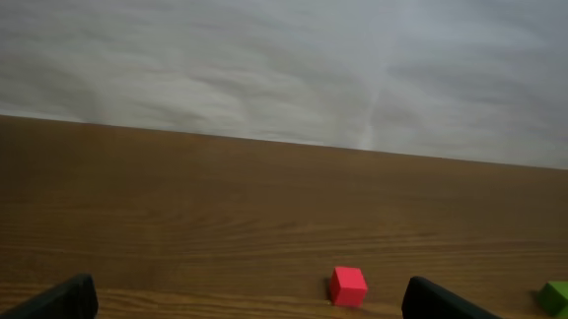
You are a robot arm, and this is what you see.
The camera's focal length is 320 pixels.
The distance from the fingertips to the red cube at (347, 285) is 23.6 centimetres.
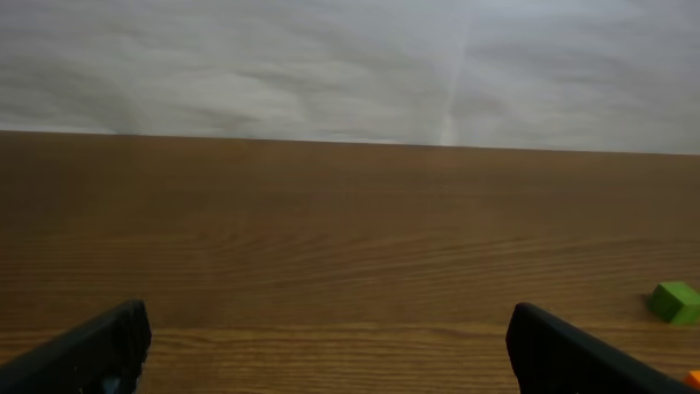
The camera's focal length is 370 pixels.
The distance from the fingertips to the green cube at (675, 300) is 40.1 centimetres.
